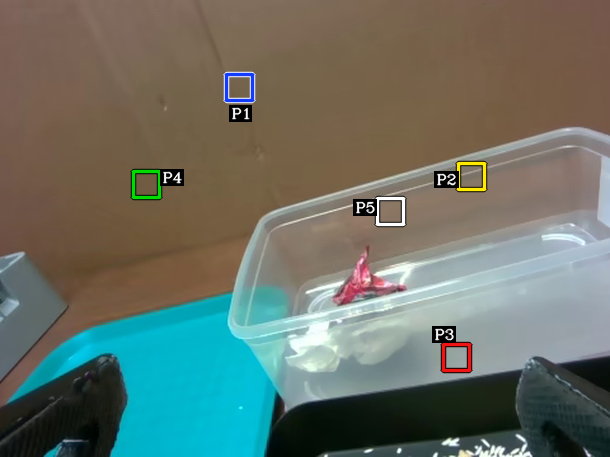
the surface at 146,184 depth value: 65.1 cm
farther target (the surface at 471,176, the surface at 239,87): the surface at 239,87
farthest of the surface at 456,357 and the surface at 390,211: the surface at 390,211
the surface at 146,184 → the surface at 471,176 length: 48.4 cm
